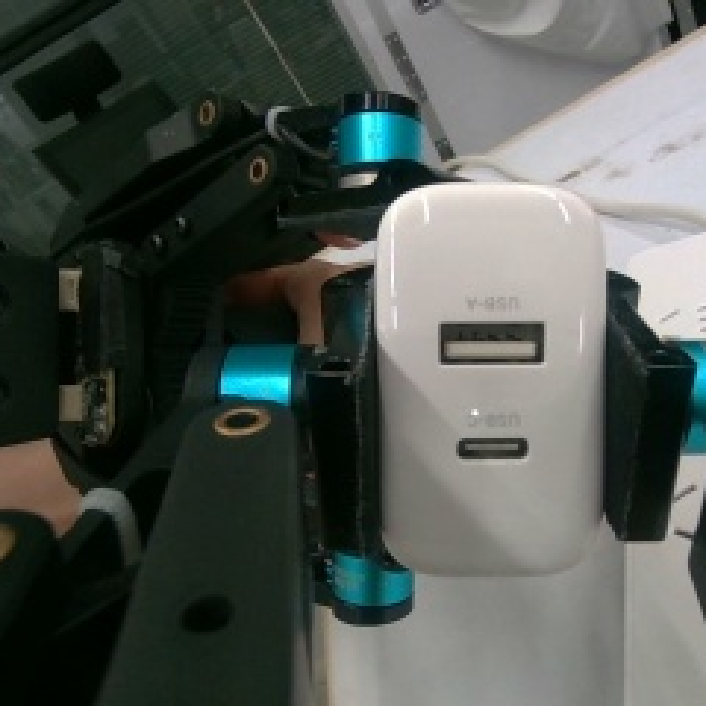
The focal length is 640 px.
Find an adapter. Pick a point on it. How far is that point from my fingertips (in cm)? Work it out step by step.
Where the fingertips would meet: pixel (473, 389), depth ≈ 11.2 cm
Adapter: pixel (489, 251), depth ≈ 9.4 cm
Ahead = object depth - fingertip depth = 9.4 - 11.2 = -1.8 cm
Right of the fingertips ≈ 0.1 cm
Down from the fingertips ≈ -2.1 cm
Distance = sqrt(ahead^2 + right^2 + down^2) = sqrt((-1.8)^2 + 0.1^2 + (-2.1)^2) = 2.8 cm
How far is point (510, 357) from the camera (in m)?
0.094
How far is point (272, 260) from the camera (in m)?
0.156
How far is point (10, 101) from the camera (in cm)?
206.1
